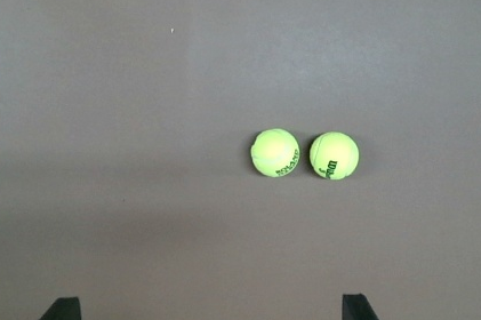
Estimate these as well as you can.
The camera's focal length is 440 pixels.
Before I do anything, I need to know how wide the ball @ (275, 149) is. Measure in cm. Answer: I'd say 6.5 cm.
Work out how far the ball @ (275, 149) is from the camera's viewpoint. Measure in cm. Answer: Roughly 59.1 cm from the viewpoint.
